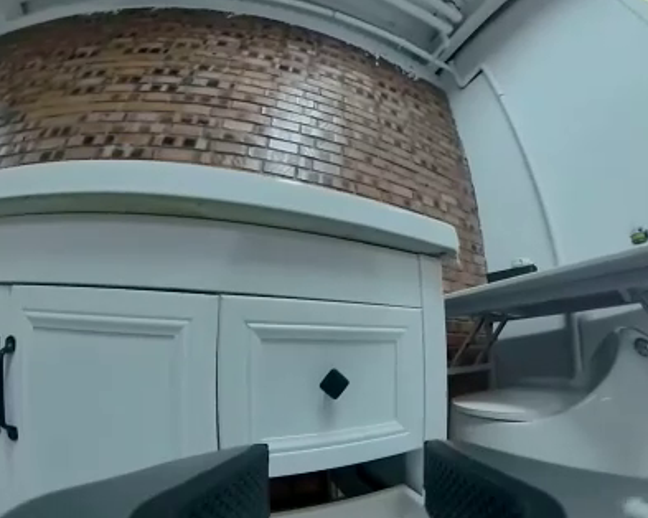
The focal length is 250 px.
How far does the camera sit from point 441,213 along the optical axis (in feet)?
3.718

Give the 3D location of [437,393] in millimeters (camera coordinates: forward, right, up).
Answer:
(323, 177, -203)

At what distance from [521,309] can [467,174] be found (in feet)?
3.223

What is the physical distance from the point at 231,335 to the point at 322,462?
19.2 centimetres

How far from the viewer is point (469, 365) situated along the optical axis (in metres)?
0.802

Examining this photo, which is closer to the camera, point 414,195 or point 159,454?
point 159,454

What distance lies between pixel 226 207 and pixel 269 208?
0.166ft

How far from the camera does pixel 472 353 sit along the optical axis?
84.2cm

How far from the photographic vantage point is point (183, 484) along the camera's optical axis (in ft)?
0.139

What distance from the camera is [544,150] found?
91.7cm

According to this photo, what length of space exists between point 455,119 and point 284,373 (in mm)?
1842

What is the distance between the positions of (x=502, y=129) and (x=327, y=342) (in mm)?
1521

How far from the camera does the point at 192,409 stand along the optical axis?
0.225m

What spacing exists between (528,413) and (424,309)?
37.8 cm

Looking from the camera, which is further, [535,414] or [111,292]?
[535,414]

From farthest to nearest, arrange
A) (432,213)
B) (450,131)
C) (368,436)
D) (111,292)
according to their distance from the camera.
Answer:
(450,131) → (432,213) → (368,436) → (111,292)

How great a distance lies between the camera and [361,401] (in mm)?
288

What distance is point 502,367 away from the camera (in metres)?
0.907

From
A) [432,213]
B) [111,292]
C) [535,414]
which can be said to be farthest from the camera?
[432,213]

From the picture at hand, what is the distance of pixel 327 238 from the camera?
351 mm

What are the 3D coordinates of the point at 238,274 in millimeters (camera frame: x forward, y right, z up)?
(296, -103, -17)

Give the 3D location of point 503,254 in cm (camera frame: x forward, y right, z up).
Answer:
(106.8, 87.5, 5.5)

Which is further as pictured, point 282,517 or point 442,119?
point 442,119
